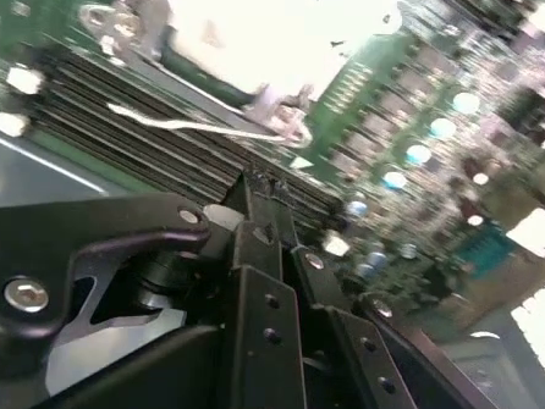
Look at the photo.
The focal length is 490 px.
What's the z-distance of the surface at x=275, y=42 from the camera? Approx. 7.2 inches
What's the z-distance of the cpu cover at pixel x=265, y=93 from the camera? Approx. 7.6 inches
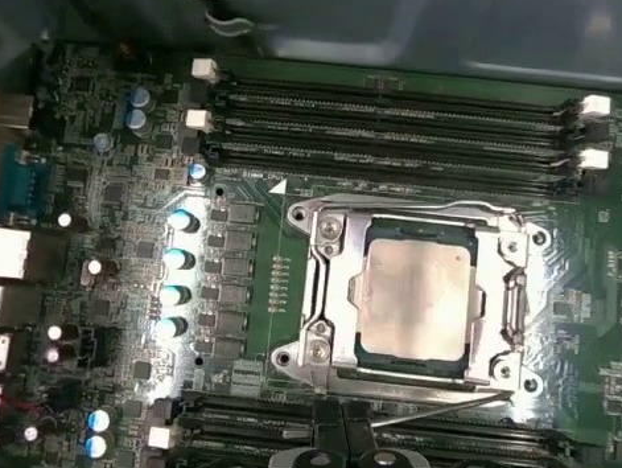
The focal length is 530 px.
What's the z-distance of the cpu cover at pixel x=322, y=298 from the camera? Approx. 7.8 inches
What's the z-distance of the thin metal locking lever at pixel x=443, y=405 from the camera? Approx. 7.8 inches
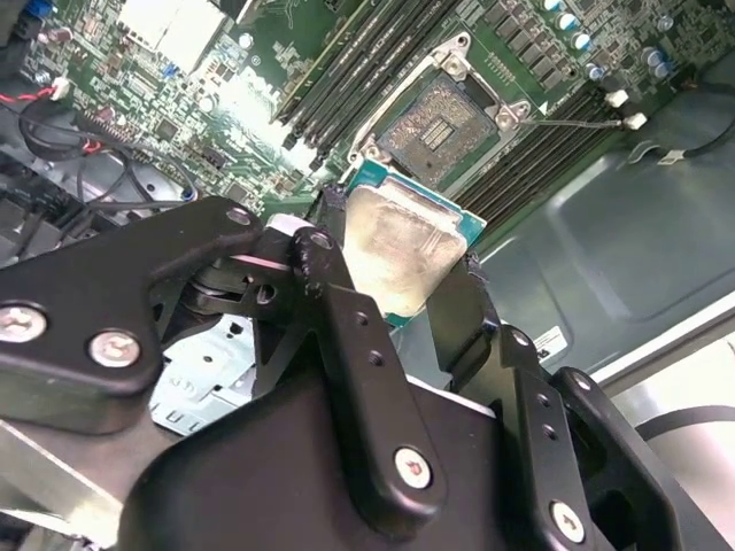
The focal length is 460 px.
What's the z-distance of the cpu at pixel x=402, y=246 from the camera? Approx. 5.8 inches
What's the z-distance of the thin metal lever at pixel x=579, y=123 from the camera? Approx. 11.0 inches
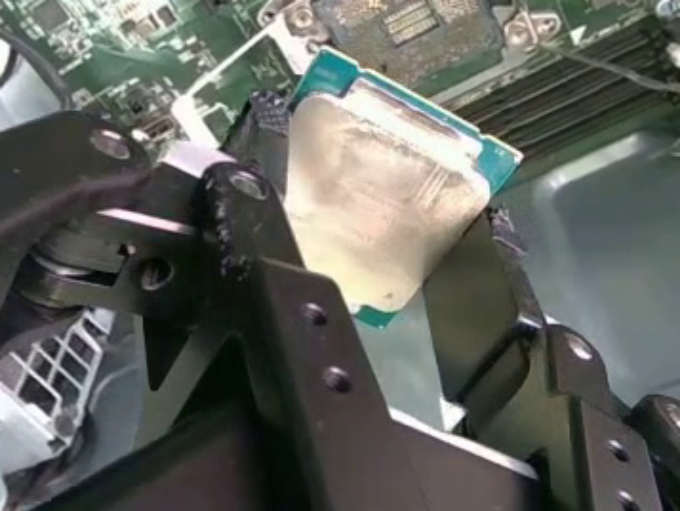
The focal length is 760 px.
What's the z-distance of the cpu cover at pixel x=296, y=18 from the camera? Approx. 11.3 inches
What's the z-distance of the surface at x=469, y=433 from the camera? Approx. 4.8 inches
